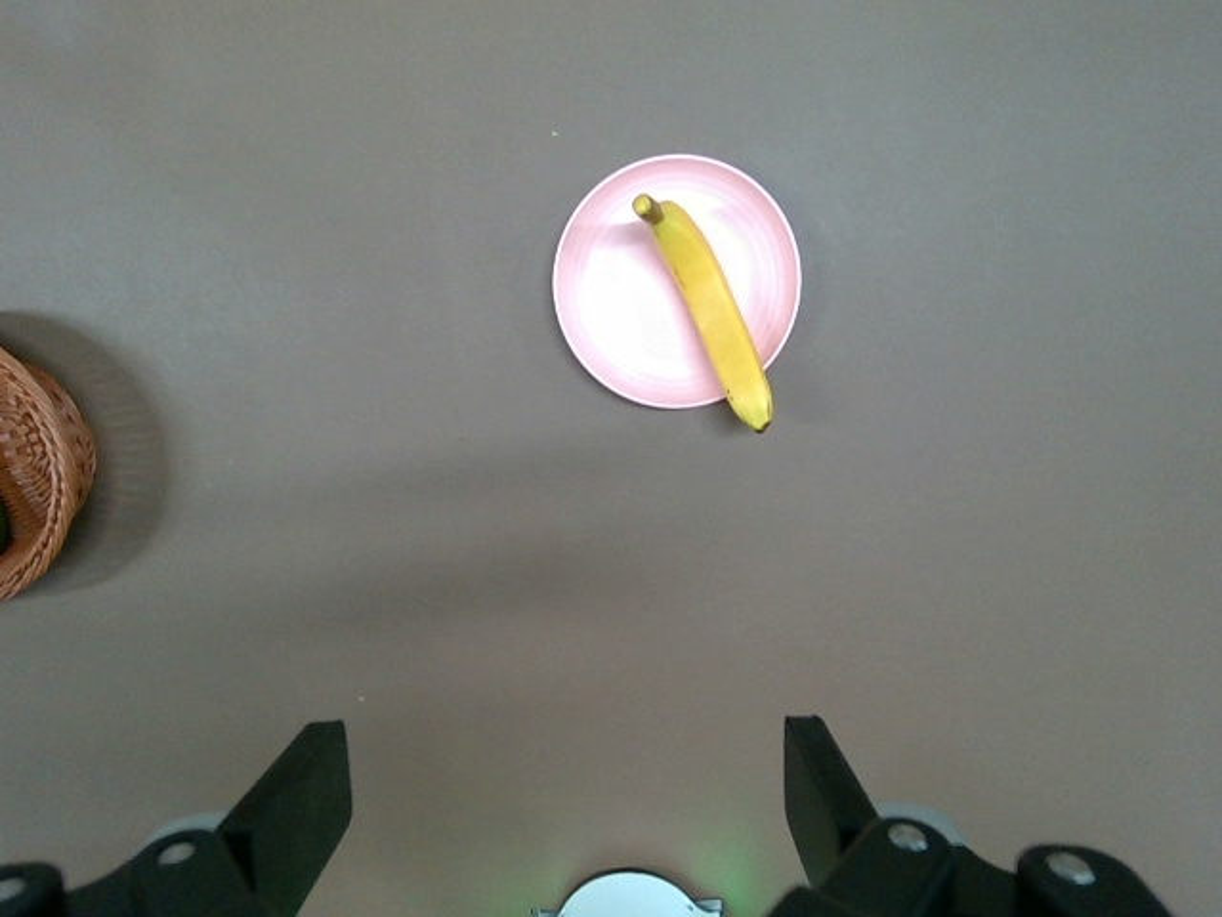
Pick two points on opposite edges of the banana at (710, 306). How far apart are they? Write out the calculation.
Actual size: about 18.2 cm
Endpoints: (660, 203), (768, 424)
Apparent size = sqrt((768 - 660)^2 + (424 - 203)^2) = 246 px
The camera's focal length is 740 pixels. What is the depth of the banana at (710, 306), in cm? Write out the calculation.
Distance from the camera = focal length * actual size / apparent size = 740 * 18.2 / 246 = 54.7 cm
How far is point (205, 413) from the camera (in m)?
0.638
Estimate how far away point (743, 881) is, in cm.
70.9
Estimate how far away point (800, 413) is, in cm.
62.5
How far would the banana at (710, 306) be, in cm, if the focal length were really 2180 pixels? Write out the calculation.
Distance from the camera = focal length * actual size / apparent size = 2180 * 18.2 / 246 = 161.3 cm
